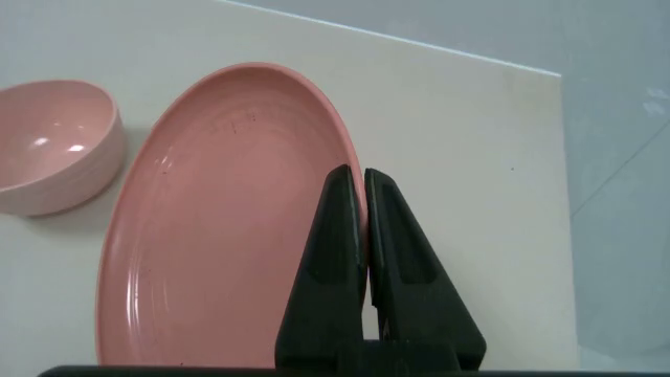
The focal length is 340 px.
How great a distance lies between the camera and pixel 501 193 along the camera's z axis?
1.252ft

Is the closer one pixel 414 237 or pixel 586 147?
pixel 414 237

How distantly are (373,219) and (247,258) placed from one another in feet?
0.27

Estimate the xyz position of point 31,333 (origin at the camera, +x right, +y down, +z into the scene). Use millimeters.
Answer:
(-221, 109, 251)

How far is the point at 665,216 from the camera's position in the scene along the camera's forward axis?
625 millimetres

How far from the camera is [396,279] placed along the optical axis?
83mm

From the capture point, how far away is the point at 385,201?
0.10m

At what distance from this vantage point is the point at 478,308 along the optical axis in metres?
0.29

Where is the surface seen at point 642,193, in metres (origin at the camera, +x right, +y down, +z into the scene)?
(0.556, 0.012, 0.605)

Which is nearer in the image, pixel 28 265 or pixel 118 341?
pixel 118 341

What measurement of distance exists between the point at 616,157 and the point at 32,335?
0.79 metres

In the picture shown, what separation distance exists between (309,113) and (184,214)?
95mm

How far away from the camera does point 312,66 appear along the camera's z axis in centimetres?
51.6

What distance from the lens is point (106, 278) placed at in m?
0.19

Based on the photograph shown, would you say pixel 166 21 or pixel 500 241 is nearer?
pixel 500 241

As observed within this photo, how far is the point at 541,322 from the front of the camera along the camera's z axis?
0.29 meters

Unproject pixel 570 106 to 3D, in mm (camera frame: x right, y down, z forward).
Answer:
(376, -127, 535)

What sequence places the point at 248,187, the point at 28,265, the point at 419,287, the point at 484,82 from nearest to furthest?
1. the point at 419,287
2. the point at 248,187
3. the point at 28,265
4. the point at 484,82

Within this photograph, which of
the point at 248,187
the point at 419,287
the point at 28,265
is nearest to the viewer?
the point at 419,287

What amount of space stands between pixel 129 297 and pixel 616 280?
38.11 inches

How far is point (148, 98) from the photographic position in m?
0.45

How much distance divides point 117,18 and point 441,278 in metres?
0.72

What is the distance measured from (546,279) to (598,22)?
363 mm
